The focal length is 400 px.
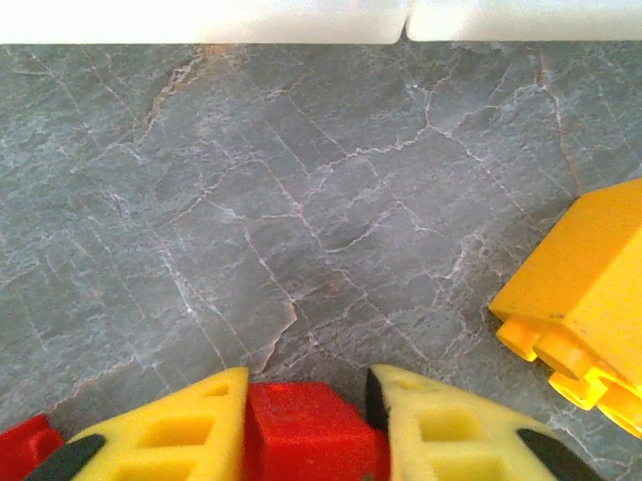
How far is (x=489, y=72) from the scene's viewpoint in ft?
0.336

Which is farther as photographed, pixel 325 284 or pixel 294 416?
pixel 325 284

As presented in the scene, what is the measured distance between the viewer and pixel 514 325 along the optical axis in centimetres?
8.8

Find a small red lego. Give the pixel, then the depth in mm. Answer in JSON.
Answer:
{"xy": [306, 436], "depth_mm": 67}

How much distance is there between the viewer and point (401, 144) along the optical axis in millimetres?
101

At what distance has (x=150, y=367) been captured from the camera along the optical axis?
0.097m

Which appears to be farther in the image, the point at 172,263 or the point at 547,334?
the point at 172,263

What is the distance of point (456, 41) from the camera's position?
103 mm

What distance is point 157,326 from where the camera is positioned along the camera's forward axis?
9.8 centimetres

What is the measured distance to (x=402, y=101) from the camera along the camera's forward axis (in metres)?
0.102

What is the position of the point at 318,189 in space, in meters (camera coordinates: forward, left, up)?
(0.100, -0.001, 0.013)

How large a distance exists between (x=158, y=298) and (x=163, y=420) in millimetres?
37

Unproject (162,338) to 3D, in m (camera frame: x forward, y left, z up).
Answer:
(0.098, 0.038, -0.024)

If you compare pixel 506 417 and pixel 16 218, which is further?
pixel 16 218

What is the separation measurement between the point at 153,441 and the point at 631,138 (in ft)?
0.422

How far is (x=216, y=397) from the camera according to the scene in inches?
2.95

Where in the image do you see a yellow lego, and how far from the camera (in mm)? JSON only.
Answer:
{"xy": [587, 291], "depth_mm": 68}

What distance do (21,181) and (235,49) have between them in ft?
0.214

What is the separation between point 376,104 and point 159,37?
59mm
